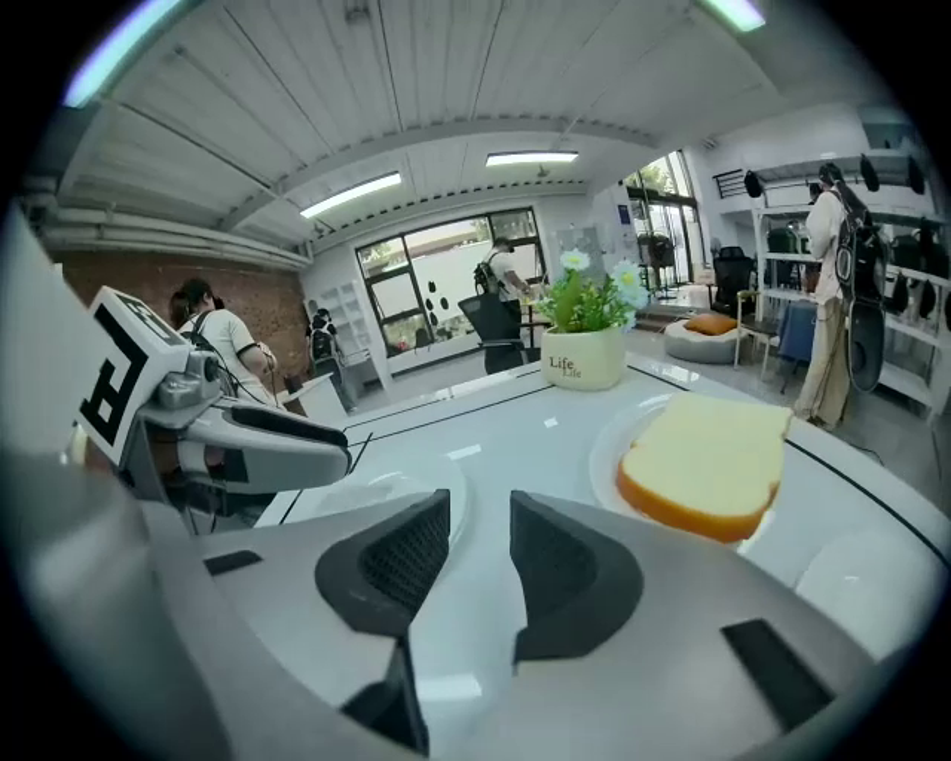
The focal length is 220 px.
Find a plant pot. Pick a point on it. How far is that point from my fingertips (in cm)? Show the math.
Where the fingertips would meet: pixel (466, 486), depth ≈ 10.7 cm
Plant pot: pixel (575, 360), depth ≈ 27.7 cm
Forward = object depth - fingertip depth = 27.7 - 10.7 = 17.0 cm
Right of the fingertips ≈ 13.1 cm
Down from the fingertips ≈ -8.0 cm
Total distance = sqrt(forward^2 + right^2 + down^2) = sqrt(17.0^2 + 13.1^2 + (-8.0)^2) = 22.9 cm
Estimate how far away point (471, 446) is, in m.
0.241
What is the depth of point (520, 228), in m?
3.790
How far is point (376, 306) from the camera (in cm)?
384.5
